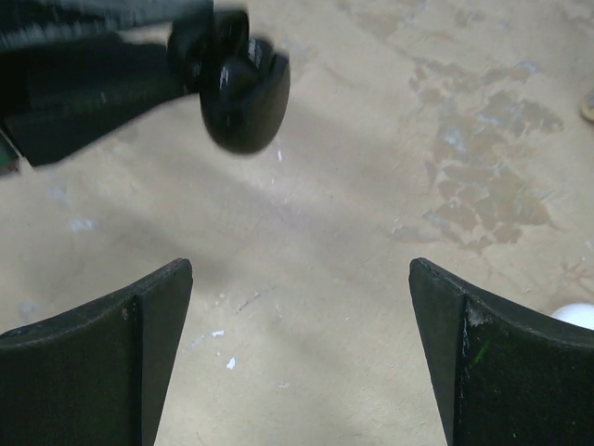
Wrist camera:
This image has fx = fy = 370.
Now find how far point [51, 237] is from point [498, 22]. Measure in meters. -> 0.42m
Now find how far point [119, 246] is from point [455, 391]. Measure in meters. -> 0.25m
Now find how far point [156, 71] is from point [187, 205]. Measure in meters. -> 0.16m
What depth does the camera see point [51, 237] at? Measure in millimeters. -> 273mm
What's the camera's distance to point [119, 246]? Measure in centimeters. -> 27cm
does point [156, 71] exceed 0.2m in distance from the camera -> No
